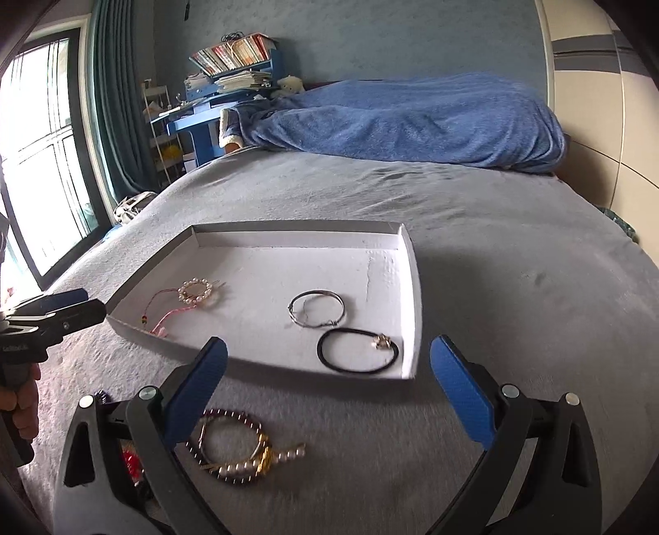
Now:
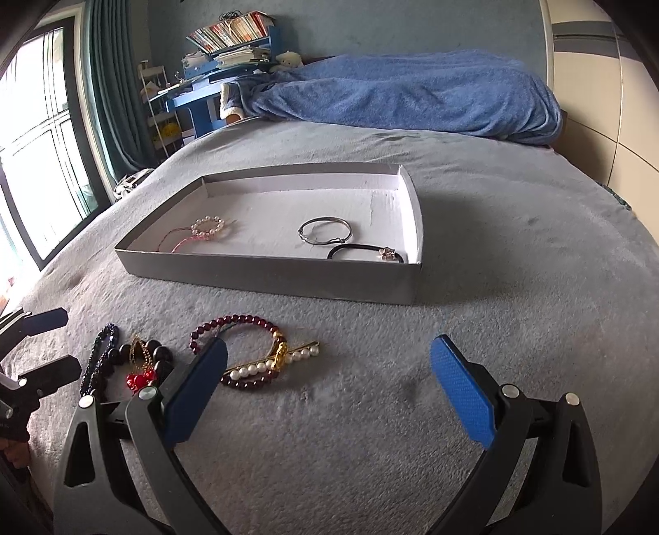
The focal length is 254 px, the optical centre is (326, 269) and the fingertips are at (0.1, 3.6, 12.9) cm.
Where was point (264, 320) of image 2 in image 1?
[250, 418]
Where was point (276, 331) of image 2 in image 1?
[262, 434]
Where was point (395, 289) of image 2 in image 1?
[386, 395]
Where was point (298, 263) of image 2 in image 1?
[286, 370]
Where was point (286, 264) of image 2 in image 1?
[274, 369]
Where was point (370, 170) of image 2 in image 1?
[369, 228]
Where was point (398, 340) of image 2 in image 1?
[386, 444]
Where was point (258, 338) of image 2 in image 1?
[245, 434]
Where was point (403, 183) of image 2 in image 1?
[403, 246]
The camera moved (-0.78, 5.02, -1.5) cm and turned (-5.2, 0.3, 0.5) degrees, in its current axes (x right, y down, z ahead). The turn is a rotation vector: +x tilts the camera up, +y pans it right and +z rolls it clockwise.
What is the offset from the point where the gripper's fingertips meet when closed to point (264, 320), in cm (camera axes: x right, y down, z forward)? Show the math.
In image 1: (250, 418)
Lens distortion: too large to triangulate
Depth by eye ≈ 15.8 cm
Right of the camera ≈ -4.0 cm
Down from the camera ≈ 3.3 cm
Offset = (right, down, depth) − fingertips = (-4.0, 3.3, 15.8) − (0.1, 3.6, 12.9) = (-4.1, -0.3, 2.9) cm
Between the fingers? no
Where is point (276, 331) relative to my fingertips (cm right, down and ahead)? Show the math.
In image 1: (262, 434)
Lens distortion: too large to triangulate
Depth by eye ≈ 14.9 cm
Right of the camera ≈ -3.0 cm
Down from the camera ≈ 3.8 cm
Offset = (right, down, depth) − fingertips = (-3.0, 3.8, 14.9) − (0.1, 3.6, 12.9) = (-3.1, 0.2, 2.0) cm
Between the fingers? no
